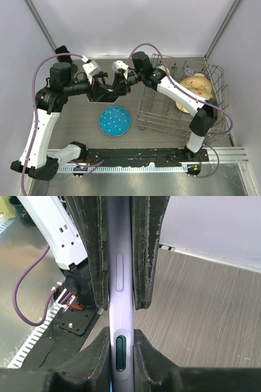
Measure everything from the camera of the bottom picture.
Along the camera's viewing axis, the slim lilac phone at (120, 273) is 10.6 centimetres out.
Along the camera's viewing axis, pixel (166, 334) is 48.9 centimetres out.
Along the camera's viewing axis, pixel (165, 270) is 60.3 centimetres out.
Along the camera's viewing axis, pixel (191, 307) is 52.8 centimetres out.
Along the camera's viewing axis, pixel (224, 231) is 60.9 centimetres out.
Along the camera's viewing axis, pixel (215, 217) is 59.1 centimetres out.
